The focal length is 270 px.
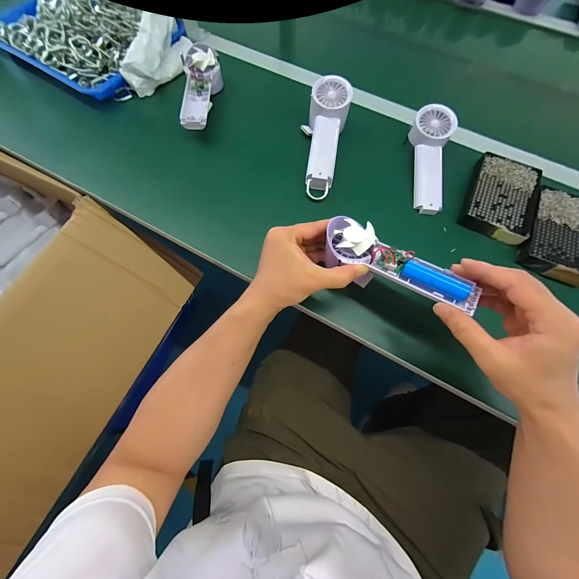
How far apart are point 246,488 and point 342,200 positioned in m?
0.477

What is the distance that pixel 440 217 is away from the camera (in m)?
0.410

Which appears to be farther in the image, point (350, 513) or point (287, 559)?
point (350, 513)

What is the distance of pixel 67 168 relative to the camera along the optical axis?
0.430 metres

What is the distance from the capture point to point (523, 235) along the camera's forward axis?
38.0cm

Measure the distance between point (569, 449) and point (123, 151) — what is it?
67.7 cm

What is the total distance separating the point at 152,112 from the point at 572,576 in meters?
0.805

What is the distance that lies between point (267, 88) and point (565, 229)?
0.545m

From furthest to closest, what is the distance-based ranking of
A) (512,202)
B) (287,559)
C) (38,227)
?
(38,227)
(512,202)
(287,559)

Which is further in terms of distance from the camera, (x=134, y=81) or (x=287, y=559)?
(x=134, y=81)

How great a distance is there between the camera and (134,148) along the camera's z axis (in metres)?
0.463

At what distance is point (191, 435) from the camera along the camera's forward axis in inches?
12.41

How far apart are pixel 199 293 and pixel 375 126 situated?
0.444 metres

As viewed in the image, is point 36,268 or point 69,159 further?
point 69,159

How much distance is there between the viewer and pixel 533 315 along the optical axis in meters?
0.227

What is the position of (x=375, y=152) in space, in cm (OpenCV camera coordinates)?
(15.3, -24.4, 47.6)

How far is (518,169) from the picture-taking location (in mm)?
421

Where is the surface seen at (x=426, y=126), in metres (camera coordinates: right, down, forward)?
(0.219, -0.259, 0.427)

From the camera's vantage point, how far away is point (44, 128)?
1.533 ft

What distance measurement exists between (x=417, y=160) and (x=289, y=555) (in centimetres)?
55.0

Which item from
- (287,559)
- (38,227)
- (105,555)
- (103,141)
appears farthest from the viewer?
(38,227)

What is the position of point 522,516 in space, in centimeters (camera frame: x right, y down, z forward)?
(23.8, 23.2, 27.4)

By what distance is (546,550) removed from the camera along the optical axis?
255mm
